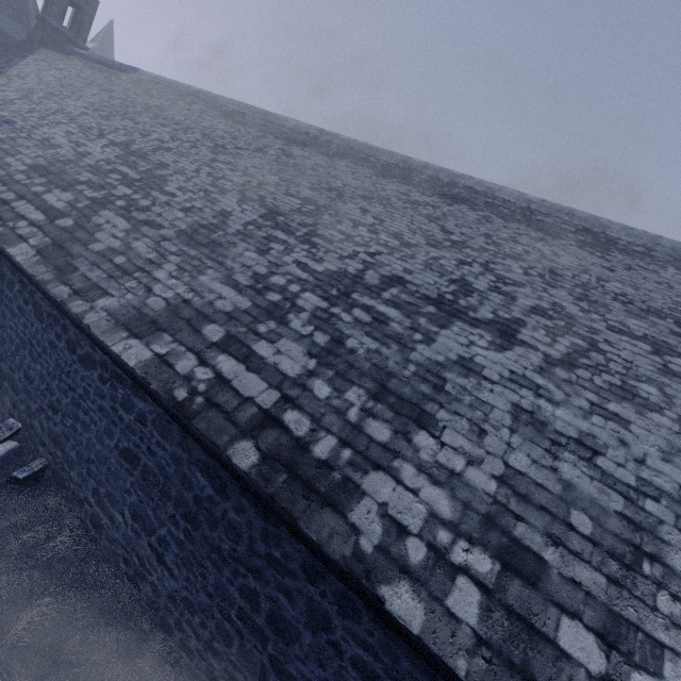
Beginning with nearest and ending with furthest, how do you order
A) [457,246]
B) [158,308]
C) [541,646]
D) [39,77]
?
[541,646] → [158,308] → [457,246] → [39,77]

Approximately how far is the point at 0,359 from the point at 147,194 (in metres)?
4.30

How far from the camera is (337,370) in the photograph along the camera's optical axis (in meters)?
4.51

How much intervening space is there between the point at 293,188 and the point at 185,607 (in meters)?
8.28

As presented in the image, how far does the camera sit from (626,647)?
2781mm

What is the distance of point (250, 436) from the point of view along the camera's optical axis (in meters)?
3.83

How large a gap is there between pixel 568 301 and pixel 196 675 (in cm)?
748

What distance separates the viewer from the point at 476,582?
3.03 m

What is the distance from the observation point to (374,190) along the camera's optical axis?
28.8ft

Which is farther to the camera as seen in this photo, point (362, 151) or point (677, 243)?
point (362, 151)

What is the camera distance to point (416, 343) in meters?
4.94

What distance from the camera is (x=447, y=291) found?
5895 millimetres

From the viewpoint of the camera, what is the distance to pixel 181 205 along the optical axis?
7398 mm

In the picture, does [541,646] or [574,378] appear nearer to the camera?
[541,646]

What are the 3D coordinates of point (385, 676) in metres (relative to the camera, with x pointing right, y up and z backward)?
(0.40, -2.99, -3.03)

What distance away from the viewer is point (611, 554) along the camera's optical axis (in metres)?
3.22

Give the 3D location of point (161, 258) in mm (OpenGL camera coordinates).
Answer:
(-3184, 1464, -6047)

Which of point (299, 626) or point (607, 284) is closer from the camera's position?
point (299, 626)

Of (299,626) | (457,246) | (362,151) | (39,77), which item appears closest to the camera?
(299,626)

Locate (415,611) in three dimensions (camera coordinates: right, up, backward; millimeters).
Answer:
(629, -2269, -2854)

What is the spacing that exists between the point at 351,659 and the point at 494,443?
2556 millimetres

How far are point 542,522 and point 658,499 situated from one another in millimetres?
1365

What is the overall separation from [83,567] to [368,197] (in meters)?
8.71
